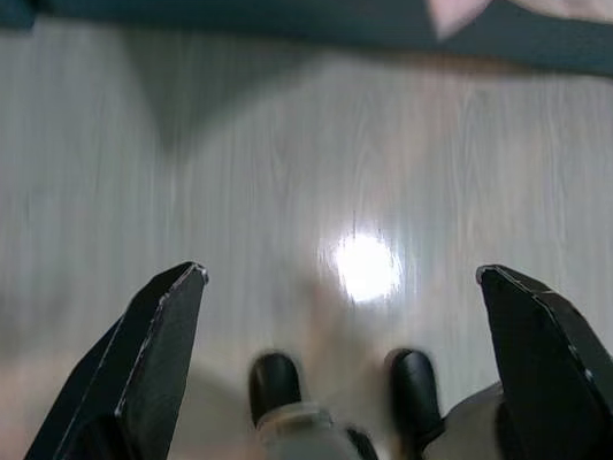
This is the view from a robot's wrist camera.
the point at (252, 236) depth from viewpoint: 659 mm
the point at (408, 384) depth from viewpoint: 635 mm
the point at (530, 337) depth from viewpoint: 88 mm
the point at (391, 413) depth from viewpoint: 645 mm
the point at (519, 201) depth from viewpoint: 720 mm
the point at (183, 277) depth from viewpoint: 96 mm
